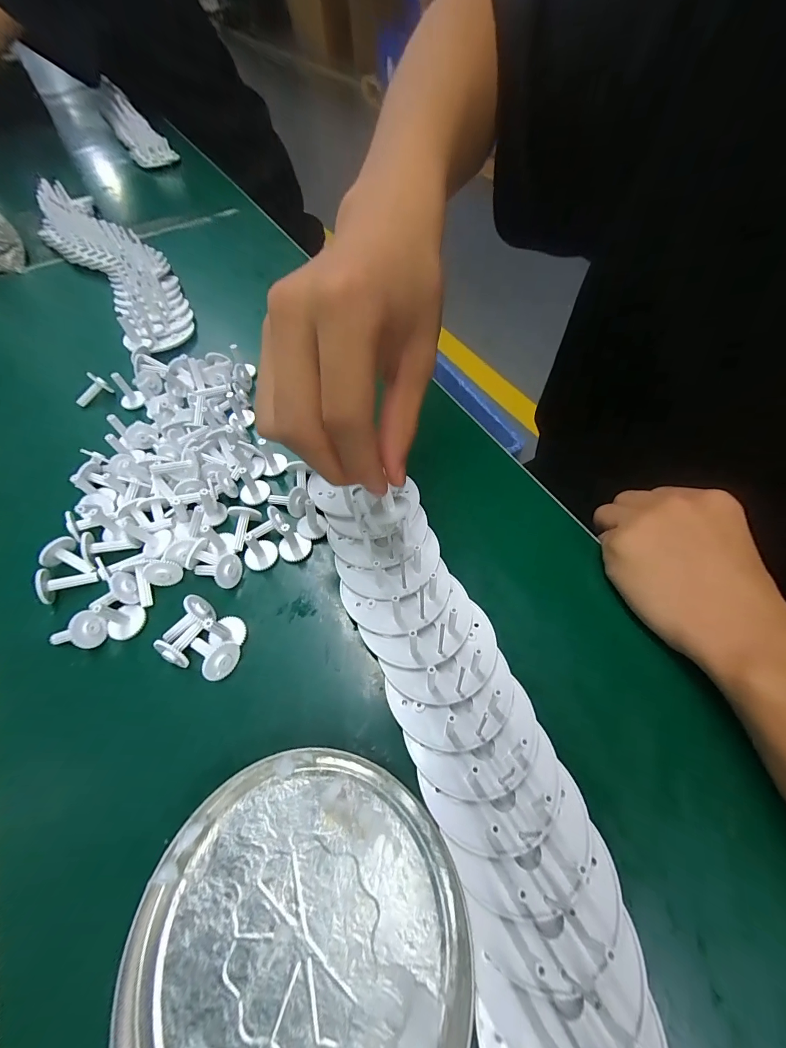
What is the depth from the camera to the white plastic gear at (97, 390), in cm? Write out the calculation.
Edge pixels: (94, 374), (81, 408)
True span parallel to the image plane: about 3.0 cm
Span in the image = sqrt((94 - 81)^2 + (408 - 374)^2) = 36 px
Focal length: about 370 px
Distance = focal length * true span / span in the image = 370 * 3.0 / 36 = 30.8 cm
